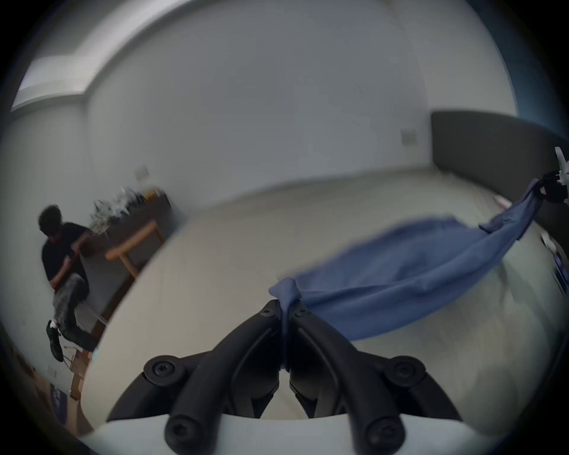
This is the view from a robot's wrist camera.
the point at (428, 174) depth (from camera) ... 0.831 metres
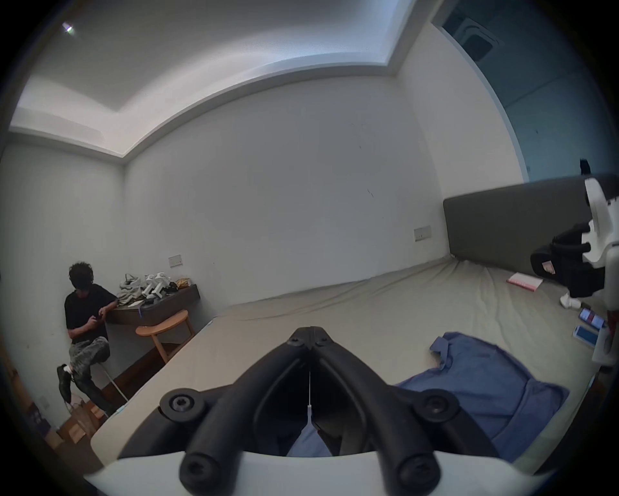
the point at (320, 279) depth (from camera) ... 1.407 metres
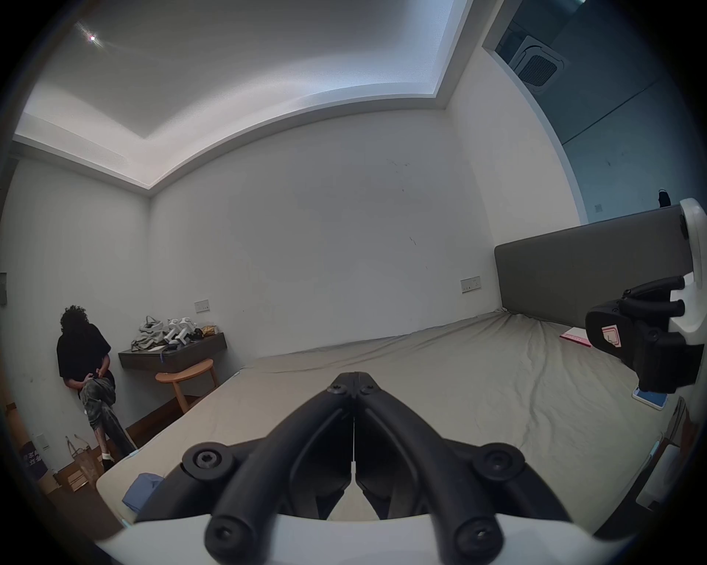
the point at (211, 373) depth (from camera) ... 1.194 metres
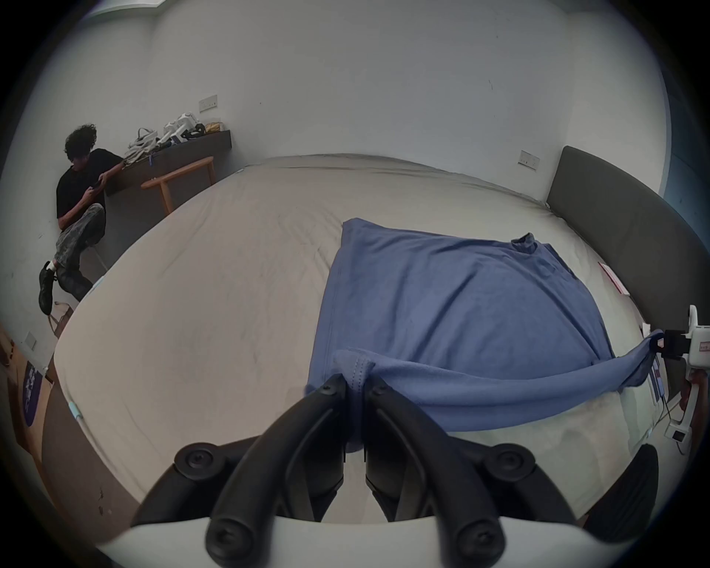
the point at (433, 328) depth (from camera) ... 0.275 metres
